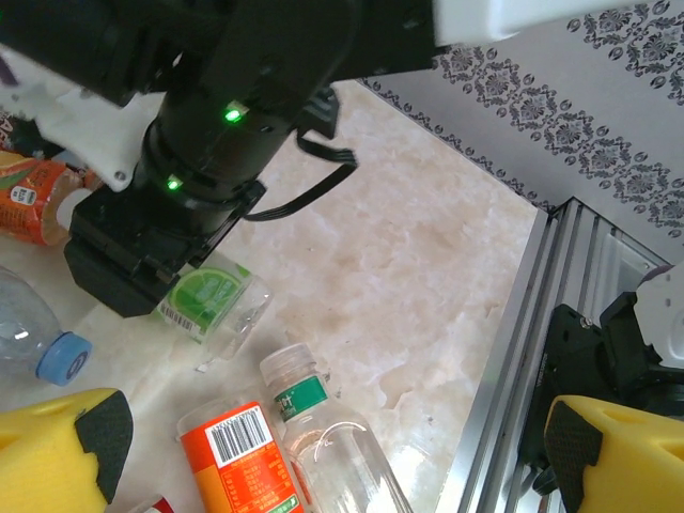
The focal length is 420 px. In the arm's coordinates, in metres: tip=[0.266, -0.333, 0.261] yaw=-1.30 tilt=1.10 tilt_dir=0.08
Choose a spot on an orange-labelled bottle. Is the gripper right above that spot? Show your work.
Orange-labelled bottle: pixel (241, 460)
Spot straight below the gripper: (224, 496)
Error right in the picture ≈ 0.006 m
Error up in the picture ≈ 0.019 m
Picture right, in the arm's axes = (cos(yaw), sin(yaw)) = (cos(-1.30), sin(-1.30)) = (0.267, -0.964)
Picture up, in the arm's axes = (-sin(yaw), cos(yaw)) = (0.964, 0.267)
Move = error right × picture right + error up × picture up = 0.006 × (0.267, -0.964) + 0.019 × (0.964, 0.267) = (0.020, -0.001) m
Target = tip + move = (0.266, -0.333) + (0.020, -0.001) = (0.286, -0.334) m
Distance to move = √(0.020² + (-0.001)²) = 0.02002 m
Lined up (within 0.02 m)? 0.02002 ≥ 0.02, so no
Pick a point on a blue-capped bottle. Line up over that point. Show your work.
Blue-capped bottle: pixel (32, 342)
Spot straight below the gripper: (224, 496)
Error right in the picture ≈ -0.131 m
Error up in the picture ≈ 0.081 m
Picture right, in the arm's axes = (cos(yaw), sin(yaw)) = (cos(-1.30), sin(-1.30)) = (0.267, -0.964)
Picture up, in the arm's axes = (-sin(yaw), cos(yaw)) = (0.964, 0.267)
Move = error right × picture right + error up × picture up = -0.131 × (0.267, -0.964) + 0.081 × (0.964, 0.267) = (0.043, 0.148) m
Target = tip + move = (0.266, -0.333) + (0.043, 0.148) = (0.309, -0.185) m
Distance to move = √(0.043² + 0.148²) = 0.154 m
Lined up already (within 0.02 m)? 0.154 ≥ 0.02, so no
